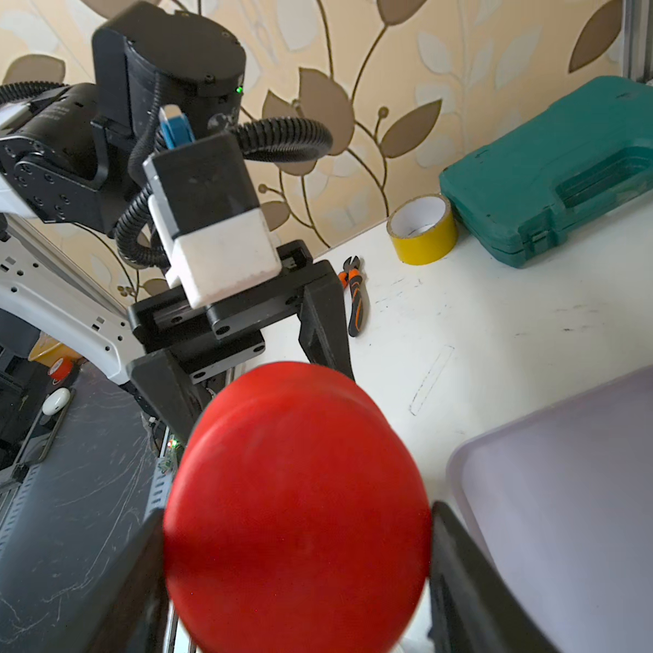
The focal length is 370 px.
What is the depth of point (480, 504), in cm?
31.8
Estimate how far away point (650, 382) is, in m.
0.304
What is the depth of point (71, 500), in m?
0.636
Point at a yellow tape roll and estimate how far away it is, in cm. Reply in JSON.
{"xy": [423, 233], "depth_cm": 49.1}
